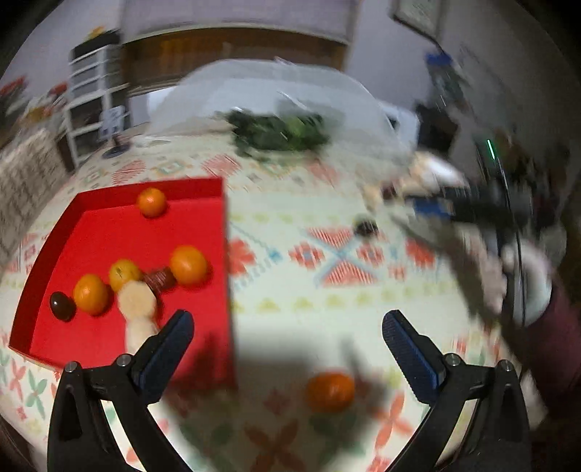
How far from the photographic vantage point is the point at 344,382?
0.11m

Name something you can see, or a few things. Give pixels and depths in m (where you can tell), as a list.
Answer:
- worktop (291,283): 0.207 m
- red tray (40,261)
- loose orange (330,392): 0.107 m

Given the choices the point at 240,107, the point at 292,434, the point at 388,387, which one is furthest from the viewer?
the point at 240,107

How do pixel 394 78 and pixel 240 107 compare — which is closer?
pixel 240 107

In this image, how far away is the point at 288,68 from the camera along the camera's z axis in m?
0.45

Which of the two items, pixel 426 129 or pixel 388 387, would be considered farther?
pixel 426 129

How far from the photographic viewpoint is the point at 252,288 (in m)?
0.20

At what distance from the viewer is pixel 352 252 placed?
24.9 cm

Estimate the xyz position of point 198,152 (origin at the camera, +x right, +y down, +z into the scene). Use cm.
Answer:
(-17.7, -18.4, 38.5)

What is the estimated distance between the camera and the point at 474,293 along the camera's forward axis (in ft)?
0.75

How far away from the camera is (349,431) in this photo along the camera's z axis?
117 millimetres

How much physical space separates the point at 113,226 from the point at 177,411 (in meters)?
0.23

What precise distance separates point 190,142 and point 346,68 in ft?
4.33

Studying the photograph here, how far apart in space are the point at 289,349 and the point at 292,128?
14.49 inches

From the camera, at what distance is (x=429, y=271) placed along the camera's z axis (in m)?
0.25

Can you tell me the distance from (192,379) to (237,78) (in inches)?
24.28

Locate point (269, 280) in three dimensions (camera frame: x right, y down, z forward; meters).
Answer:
(-0.018, 0.032, 0.206)

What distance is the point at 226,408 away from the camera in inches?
4.74
